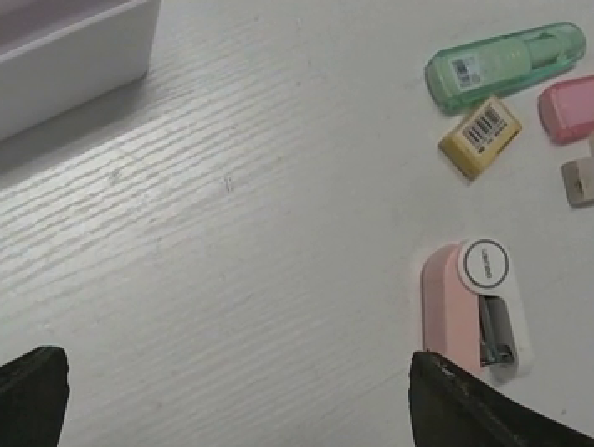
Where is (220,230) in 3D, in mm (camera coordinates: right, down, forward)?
(-34, 3, 286)

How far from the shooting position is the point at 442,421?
12.1 centimetres

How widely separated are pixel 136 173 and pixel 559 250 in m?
0.21

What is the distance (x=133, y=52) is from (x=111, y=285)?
0.09 metres

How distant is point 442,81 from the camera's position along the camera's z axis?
1.029ft

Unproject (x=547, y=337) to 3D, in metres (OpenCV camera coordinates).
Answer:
(0.121, 0.055, 0.319)

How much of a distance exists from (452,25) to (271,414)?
0.20 metres

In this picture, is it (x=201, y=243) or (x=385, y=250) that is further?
(x=385, y=250)

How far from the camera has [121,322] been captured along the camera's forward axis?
0.27 meters

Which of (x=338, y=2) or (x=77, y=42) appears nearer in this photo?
(x=77, y=42)

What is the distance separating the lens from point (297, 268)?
292 millimetres

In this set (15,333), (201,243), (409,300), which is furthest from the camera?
(409,300)

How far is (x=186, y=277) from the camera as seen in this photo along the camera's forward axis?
10.95 inches

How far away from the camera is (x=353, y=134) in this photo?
0.31 m

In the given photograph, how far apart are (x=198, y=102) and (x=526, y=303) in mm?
180

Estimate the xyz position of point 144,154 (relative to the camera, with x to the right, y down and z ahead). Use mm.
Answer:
(-65, -29, 283)

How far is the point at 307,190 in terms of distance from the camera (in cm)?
29.9

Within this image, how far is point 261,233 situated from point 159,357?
0.07 metres

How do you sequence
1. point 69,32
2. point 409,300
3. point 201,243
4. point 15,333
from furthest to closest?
point 409,300, point 201,243, point 15,333, point 69,32

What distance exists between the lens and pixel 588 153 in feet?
1.12

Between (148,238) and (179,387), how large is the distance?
0.211 feet

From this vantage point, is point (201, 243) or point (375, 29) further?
point (375, 29)

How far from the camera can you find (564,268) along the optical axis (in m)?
0.33
